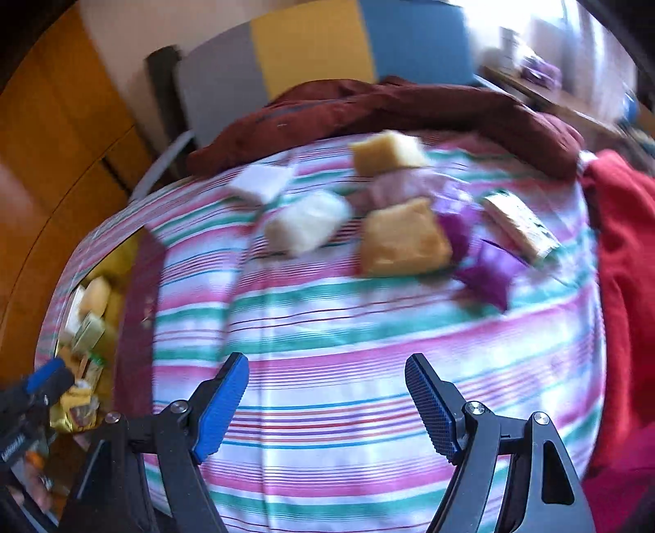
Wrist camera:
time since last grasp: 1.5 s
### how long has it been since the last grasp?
1.5 s

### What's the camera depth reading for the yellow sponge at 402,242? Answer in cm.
19.6cm

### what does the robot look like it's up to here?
probably sorting small items into a box

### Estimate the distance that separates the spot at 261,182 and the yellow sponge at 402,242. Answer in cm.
20.5cm

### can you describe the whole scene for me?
a table or similar surface is covered with a colourful striped cloth, with a loose group of small white, yellowish, tan and purple items towards the far side. an open box holding more small items is on the left, and dark red and bright red fabric lies around the back and right edges. two black grippers with blue pads reach in from the bottom, and a chair with a grey, yellow and blue back stands behind.

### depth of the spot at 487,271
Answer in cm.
17.3cm

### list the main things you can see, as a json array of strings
["striped cloth", "open box with small items inside", "pale yellow block", "tan block", "white block-like item", "rounded white item", "purple wrapped item", "small shiny packet", "dark red fabric", "bright red fabric", "chair", "two black grippers with blue pads"]

